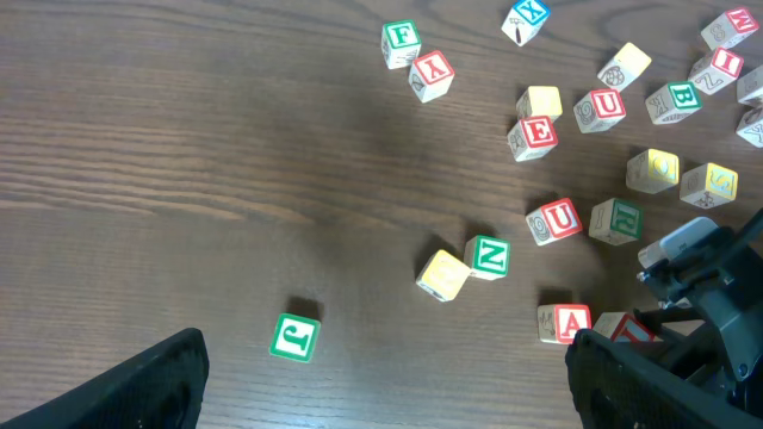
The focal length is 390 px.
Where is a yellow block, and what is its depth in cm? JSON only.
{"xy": [634, 60], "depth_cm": 38.4}
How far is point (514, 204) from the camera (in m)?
0.362
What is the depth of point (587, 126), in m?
0.381
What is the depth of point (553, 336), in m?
0.310
